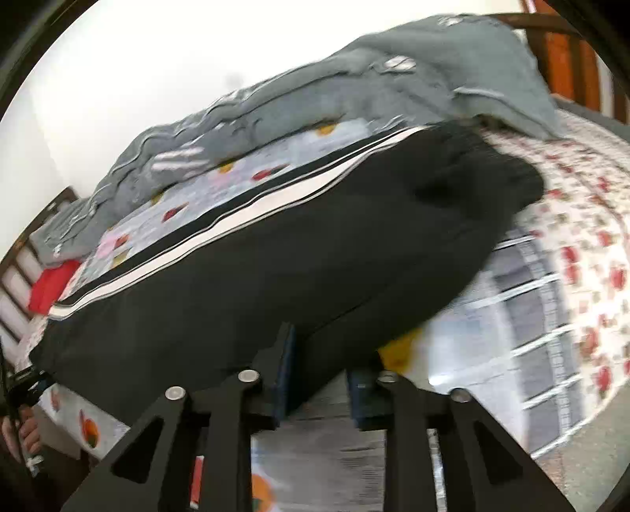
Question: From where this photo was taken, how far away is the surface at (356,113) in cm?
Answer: 42.7 centimetres

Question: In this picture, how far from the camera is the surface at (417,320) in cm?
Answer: 11.8 centimetres

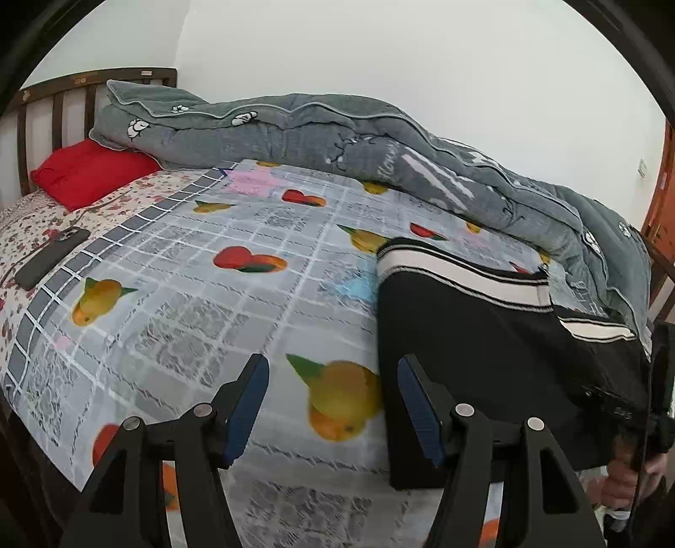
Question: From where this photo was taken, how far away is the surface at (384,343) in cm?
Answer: 19.8 centimetres

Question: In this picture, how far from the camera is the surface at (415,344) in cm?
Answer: 19.2 centimetres

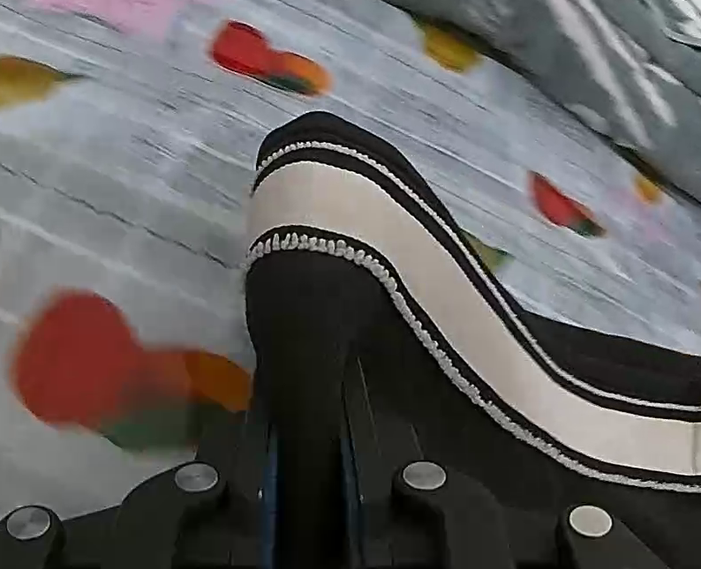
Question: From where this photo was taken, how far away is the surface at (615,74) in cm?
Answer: 39.5 centimetres

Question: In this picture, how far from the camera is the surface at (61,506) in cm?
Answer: 12.9 centimetres

